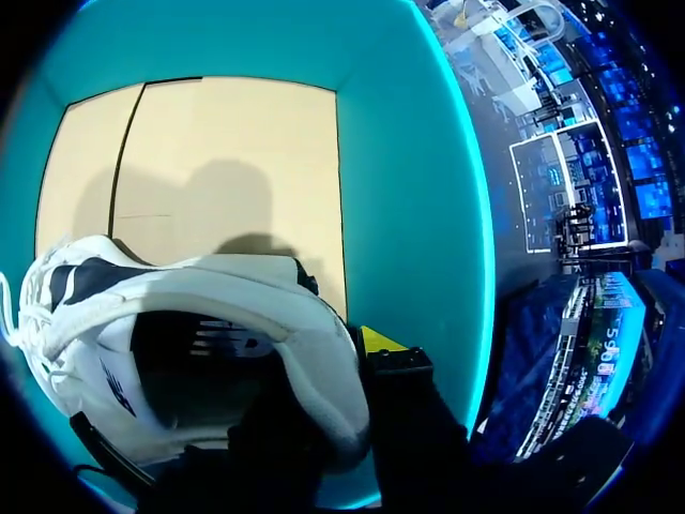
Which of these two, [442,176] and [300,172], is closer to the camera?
[442,176]

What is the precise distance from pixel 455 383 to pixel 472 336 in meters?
0.029

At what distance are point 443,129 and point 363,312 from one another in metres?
0.138

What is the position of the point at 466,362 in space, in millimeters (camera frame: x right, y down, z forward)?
(55, 54, 86)

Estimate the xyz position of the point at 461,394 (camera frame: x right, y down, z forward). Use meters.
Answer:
(0.057, 0.073, 0.085)

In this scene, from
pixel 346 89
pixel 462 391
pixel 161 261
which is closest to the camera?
pixel 462 391

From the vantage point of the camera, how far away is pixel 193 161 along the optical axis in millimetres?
145

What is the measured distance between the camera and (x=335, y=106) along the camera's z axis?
206mm

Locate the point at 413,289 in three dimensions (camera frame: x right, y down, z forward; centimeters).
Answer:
(3.7, 2.4, 12.1)

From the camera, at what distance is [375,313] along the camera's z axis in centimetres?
15.8

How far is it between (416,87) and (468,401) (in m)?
0.172

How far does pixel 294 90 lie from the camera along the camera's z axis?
186 mm

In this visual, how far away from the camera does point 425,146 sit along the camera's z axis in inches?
4.21

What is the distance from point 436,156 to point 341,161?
0.111m

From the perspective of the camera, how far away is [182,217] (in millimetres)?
142

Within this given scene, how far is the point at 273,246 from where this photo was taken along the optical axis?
175 millimetres

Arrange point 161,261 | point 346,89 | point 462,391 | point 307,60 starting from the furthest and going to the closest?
point 346,89 → point 307,60 → point 161,261 → point 462,391

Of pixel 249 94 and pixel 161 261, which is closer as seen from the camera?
pixel 161 261

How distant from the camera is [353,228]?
0.181 metres

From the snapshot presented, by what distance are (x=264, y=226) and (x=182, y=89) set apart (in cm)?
16.8

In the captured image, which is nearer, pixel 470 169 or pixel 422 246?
pixel 470 169

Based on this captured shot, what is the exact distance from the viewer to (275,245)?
0.576ft

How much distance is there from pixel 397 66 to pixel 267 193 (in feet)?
0.458
